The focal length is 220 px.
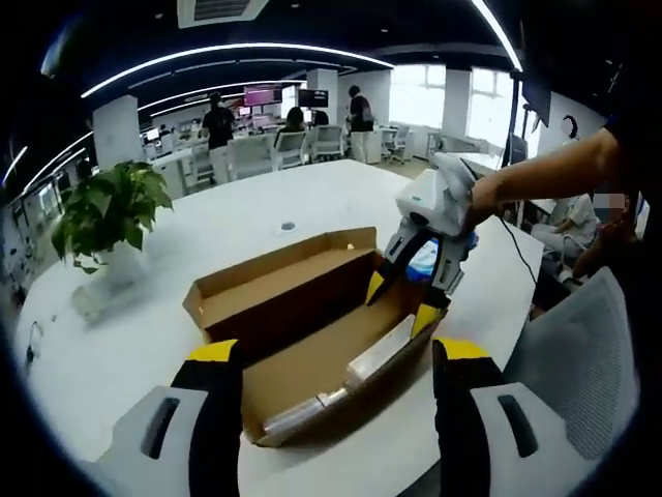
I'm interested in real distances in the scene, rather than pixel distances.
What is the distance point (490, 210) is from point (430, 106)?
553.4cm

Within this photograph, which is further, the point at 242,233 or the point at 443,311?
the point at 242,233

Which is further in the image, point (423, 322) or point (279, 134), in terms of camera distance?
point (279, 134)

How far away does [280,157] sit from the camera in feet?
7.596

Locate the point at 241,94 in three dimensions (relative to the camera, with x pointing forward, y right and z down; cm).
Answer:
(486.7, -290.2, -452.8)

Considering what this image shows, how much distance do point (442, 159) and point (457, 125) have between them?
5190 mm

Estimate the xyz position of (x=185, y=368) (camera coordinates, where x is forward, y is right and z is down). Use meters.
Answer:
(0.070, -0.070, 0.055)

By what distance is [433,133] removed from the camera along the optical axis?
167.59 inches

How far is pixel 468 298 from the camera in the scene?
37.5cm

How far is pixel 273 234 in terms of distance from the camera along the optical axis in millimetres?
559

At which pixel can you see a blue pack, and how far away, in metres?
(429, 259), 0.427 metres

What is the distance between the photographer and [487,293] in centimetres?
38.3

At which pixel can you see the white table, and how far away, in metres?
(310,198), 0.757 metres

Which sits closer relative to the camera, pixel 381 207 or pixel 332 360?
pixel 332 360

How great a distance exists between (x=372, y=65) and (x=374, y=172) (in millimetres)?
5960

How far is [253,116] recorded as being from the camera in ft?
9.208

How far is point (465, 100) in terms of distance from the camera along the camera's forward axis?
3.398m

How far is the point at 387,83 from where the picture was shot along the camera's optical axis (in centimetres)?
464.6

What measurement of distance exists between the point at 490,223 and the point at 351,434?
2.528 ft
